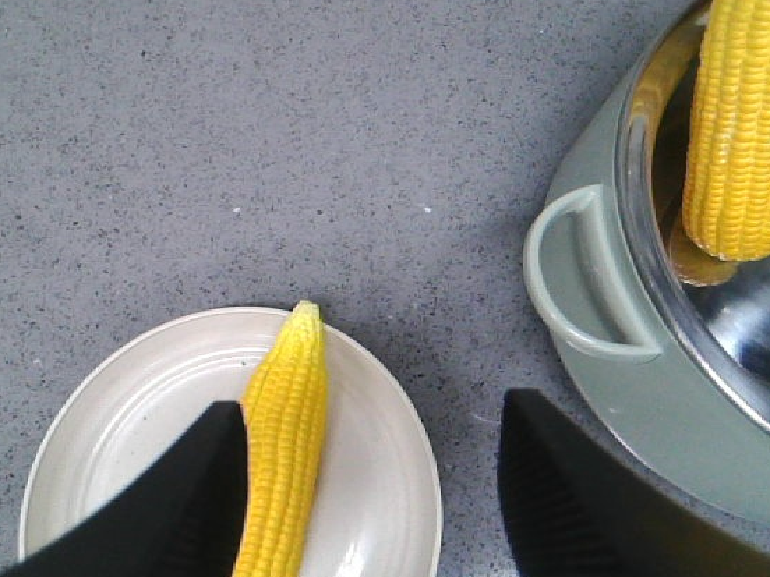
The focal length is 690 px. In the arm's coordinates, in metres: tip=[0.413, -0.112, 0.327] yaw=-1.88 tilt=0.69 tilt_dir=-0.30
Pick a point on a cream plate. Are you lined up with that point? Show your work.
Cream plate: at (374, 544)
Where the gripper would land if it went straight down: (361, 474)
Gap right in the picture ~ 0.007 m
Gap up in the picture ~ -0.032 m
Picture right, in the arm's axes = (cos(yaw), sin(yaw)) = (cos(-1.88), sin(-1.88)) = (-0.304, -0.953)
Picture up, in the arm's axes = (-sin(yaw), cos(yaw)) = (0.953, -0.304)
Move = gap right * picture right + gap up * picture up = 0.007 * (-0.304, -0.953) + (-0.032) * (0.953, -0.304) = (-0.033, 0.003) m
Target = tip + move = (0.413, -0.112) + (-0.033, 0.003) = (0.380, -0.109) m
Distance to move = sqrt((-0.033)**2 + 0.003**2) = 0.033 m
Lined up (within 0.02 m)? 0.033 >= 0.02, so no
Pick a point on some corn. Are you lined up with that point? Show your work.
Corn: at (767, 45)
Where the gripper would land if it went straight down: (361, 474)
Gap right in the picture ~ 0.152 m
Gap up in the picture ~ 0.154 m
Picture right, in the arm's axes = (cos(yaw), sin(yaw)) = (cos(-1.88), sin(-1.88)) = (-0.304, -0.953)
Picture up, in the arm's axes = (-sin(yaw), cos(yaw)) = (0.953, -0.304)
Move = gap right * picture right + gap up * picture up = 0.152 * (-0.304, -0.953) + 0.154 * (0.953, -0.304) = (0.101, -0.192) m
Target = tip + move = (0.413, -0.112) + (0.101, -0.192) = (0.514, -0.304) m
Distance to move = sqrt(0.101**2 + (-0.192)**2) = 0.217 m
Lined up (within 0.02 m)? 0.217 >= 0.02, so no
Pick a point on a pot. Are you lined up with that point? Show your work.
Pot: at (709, 377)
Where the gripper would land if it went straight down: (361, 474)
Gap right in the picture ~ 0.122 m
Gap up in the picture ~ 0.032 m
Picture right, in the arm's axes = (cos(yaw), sin(yaw)) = (cos(-1.88), sin(-1.88)) = (-0.304, -0.953)
Picture up, in the arm's axes = (-sin(yaw), cos(yaw)) = (0.953, -0.304)
Move = gap right * picture right + gap up * picture up = 0.122 * (-0.304, -0.953) + 0.032 * (0.953, -0.304) = (-0.007, -0.126) m
Target = tip + move = (0.413, -0.112) + (-0.007, -0.126) = (0.406, -0.238) m
Distance to move = sqrt((-0.007)**2 + (-0.126)**2) = 0.126 m
Lined up (within 0.02 m)? 0.126 >= 0.02, so no
